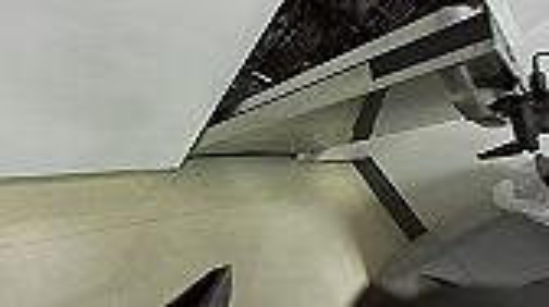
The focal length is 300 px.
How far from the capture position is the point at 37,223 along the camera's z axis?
0.669 meters

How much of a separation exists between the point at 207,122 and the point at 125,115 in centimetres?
21.2

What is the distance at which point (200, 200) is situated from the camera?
100.8 cm

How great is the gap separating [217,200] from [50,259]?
1.600ft

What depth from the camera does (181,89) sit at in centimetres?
62.0

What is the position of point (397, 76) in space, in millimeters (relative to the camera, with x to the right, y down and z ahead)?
(179, -112, 432)

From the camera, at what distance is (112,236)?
0.756m

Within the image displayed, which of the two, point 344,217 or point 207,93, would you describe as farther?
point 344,217

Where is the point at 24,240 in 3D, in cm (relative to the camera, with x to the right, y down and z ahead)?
(-54.9, 19.1, 65.3)

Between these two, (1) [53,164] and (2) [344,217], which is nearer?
(1) [53,164]

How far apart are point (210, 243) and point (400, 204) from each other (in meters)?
1.084

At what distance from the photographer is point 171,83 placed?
58.9 cm

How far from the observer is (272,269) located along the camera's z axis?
3.342ft

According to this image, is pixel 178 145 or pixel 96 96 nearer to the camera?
pixel 96 96

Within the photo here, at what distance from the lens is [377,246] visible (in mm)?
1345

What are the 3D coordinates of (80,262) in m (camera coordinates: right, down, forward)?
(-0.458, 0.259, 0.701)

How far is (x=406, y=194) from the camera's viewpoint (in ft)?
5.045

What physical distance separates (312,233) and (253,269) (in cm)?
34.0

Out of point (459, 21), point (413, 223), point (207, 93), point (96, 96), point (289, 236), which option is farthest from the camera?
point (413, 223)

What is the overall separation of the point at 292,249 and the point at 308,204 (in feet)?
0.730

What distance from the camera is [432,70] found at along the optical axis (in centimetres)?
40.0

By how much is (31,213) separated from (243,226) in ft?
1.881

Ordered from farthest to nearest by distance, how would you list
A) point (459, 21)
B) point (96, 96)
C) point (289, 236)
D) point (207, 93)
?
point (289, 236)
point (207, 93)
point (96, 96)
point (459, 21)
